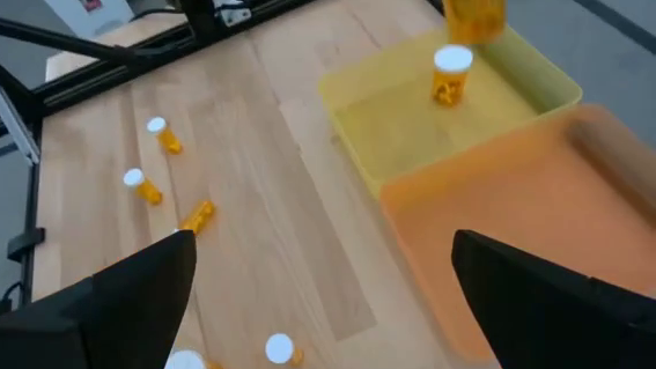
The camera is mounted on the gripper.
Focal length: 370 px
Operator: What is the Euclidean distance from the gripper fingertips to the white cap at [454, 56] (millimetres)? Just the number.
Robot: 442
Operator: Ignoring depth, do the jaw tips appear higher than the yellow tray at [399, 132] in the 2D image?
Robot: no
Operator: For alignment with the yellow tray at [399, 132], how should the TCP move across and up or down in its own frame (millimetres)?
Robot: right 141, down 61
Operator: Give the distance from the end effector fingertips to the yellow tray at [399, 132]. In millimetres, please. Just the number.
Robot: 429
